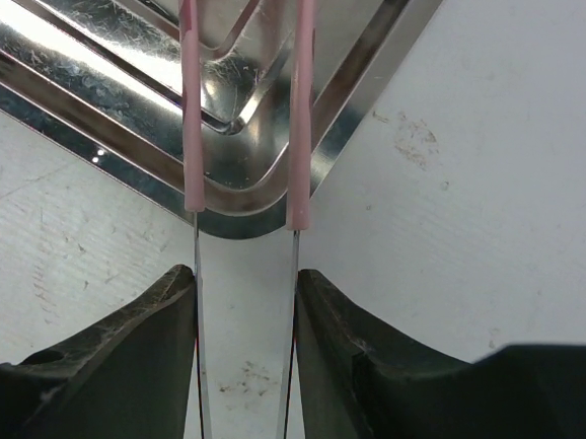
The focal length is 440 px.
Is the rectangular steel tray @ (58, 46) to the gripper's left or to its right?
left
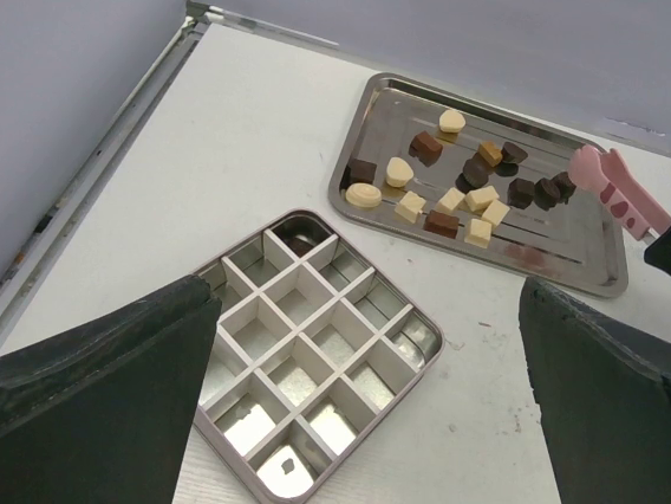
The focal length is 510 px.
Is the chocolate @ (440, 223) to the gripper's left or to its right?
right
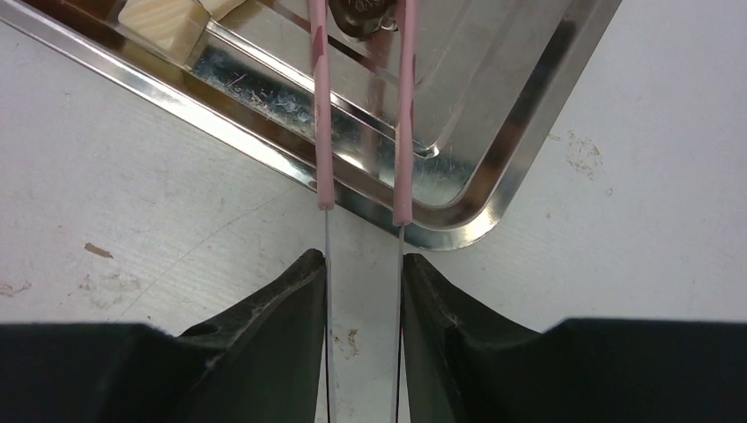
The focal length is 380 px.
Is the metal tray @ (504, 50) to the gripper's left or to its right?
right
